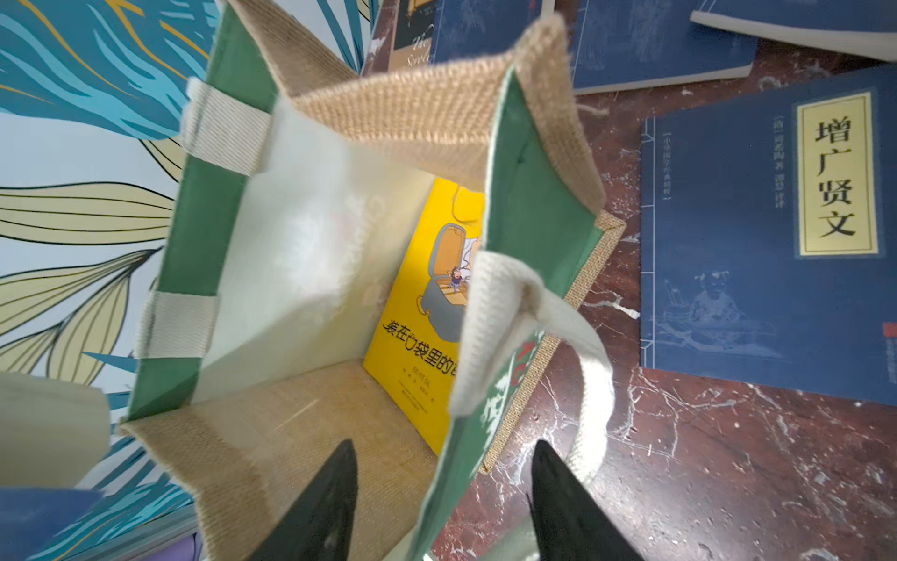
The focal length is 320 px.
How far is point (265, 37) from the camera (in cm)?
13.7
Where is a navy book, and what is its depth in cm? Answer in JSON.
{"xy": [771, 170], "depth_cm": 21.1}
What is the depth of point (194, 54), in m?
0.36
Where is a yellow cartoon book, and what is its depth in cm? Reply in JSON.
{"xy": [412, 353], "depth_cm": 31.5}
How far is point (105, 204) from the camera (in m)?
0.34
